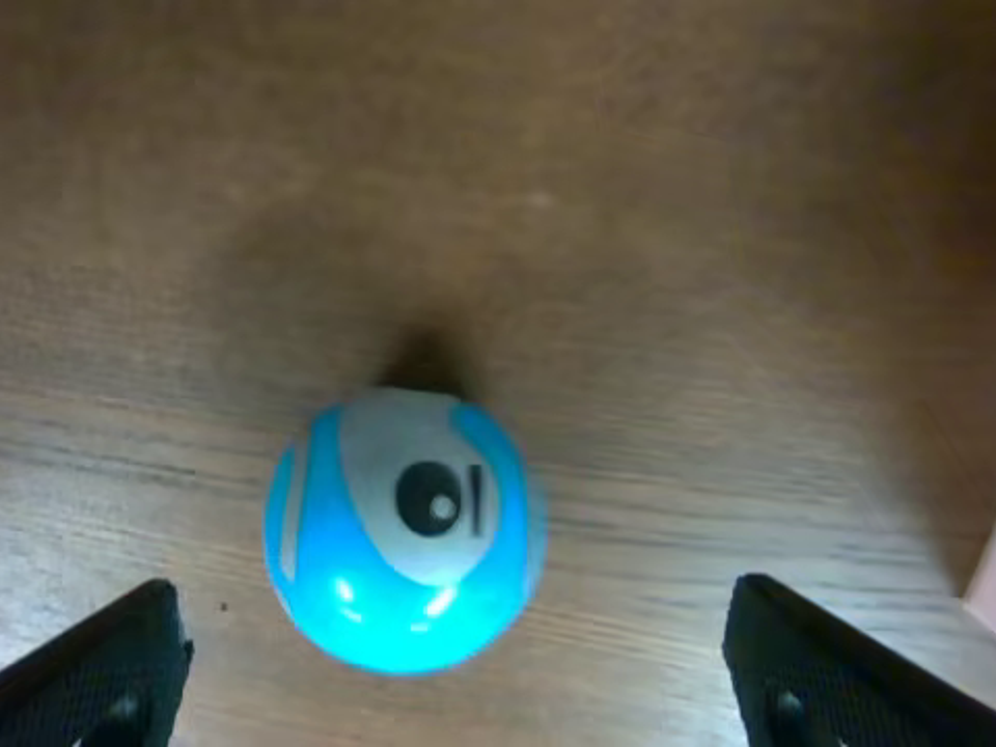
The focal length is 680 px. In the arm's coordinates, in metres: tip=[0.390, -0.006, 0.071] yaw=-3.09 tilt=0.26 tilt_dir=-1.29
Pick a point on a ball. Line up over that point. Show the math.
Ball: pixel (403, 521)
Going straight down, the gripper lands at: (467, 532)
Offset right in the image ≈ -0.011 m
Offset up in the image ≈ 0.003 m
Image right, in the arm's axes = (cos(yaw), sin(yaw)) = (cos(-3.09), sin(-3.09)) = (-0.999, -0.052)
Image up, in the arm's axes = (-sin(yaw), cos(yaw)) = (0.052, -0.999)
Move = offset right * image right + offset up * image up = -0.011 * (-0.999, -0.052) + 0.003 * (0.052, -0.999) = (0.011, -0.002) m
Goal = tip + move = (0.390, -0.006) + (0.011, -0.002) = (0.401, -0.008) m
Length of the move = sqrt(0.011^2 + (-0.002)^2) = 0.011 m
Lined up before the move (within 0.02 m)? 0.011 < 0.02, so yes
